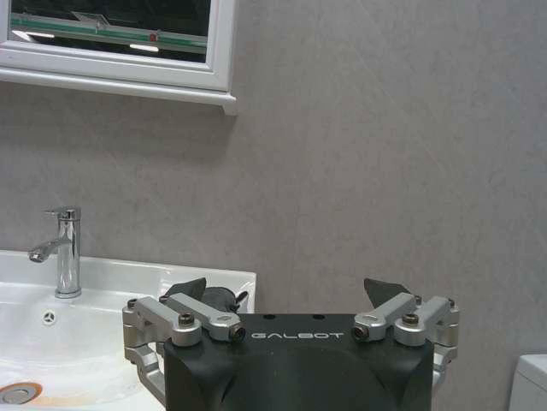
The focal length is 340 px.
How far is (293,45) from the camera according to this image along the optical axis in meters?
0.78

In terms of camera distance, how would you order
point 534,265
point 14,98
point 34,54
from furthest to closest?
point 534,265 > point 14,98 > point 34,54

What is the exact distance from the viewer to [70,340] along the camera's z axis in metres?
0.65

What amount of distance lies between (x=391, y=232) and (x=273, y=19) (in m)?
0.58

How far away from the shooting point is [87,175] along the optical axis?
772mm

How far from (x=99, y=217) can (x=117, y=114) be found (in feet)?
0.80

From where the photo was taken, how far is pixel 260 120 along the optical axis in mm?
785

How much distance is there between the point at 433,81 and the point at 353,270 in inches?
19.50

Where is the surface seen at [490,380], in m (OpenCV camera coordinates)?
(0.568, 0.443, 0.851)

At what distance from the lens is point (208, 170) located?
2.580 feet

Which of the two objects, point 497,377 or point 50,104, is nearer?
point 50,104

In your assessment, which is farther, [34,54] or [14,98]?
[14,98]

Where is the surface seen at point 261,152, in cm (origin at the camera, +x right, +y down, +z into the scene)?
(-1.7, -13.0, 79.0)

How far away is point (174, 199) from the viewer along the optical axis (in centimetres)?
78.6

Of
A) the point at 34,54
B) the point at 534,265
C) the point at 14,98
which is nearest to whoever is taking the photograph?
the point at 34,54

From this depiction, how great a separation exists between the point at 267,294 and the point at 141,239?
0.33 meters

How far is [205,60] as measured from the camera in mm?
682

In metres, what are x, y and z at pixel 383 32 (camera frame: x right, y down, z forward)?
(0.270, -0.417, 0.785)

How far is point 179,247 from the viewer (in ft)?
2.61

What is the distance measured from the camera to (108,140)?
2.524 feet

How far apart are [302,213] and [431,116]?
39.0 centimetres

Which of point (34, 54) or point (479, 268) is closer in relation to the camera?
point (34, 54)

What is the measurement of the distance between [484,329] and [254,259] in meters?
0.61
